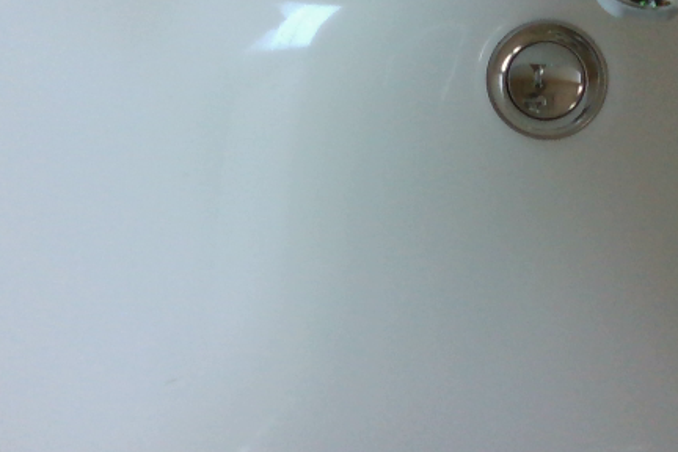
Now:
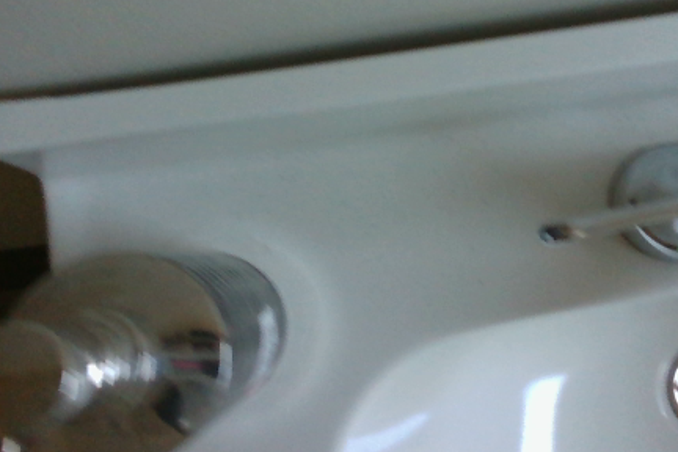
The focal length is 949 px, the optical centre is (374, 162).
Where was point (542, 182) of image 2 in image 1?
out of view
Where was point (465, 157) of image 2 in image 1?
out of view
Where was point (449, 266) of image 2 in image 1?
out of view
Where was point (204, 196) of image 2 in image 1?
out of view
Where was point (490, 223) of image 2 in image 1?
out of view
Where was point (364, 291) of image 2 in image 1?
out of view
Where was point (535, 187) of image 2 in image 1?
out of view
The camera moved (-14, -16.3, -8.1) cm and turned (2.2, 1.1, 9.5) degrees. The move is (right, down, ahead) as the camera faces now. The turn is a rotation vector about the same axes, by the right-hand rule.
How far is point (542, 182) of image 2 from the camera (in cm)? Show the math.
In image 1: out of view, so can't triangulate
Depth by eye ≈ 41.3 cm
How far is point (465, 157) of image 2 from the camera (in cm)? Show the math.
In image 1: out of view, so can't triangulate
Depth by eye ≈ 41.3 cm
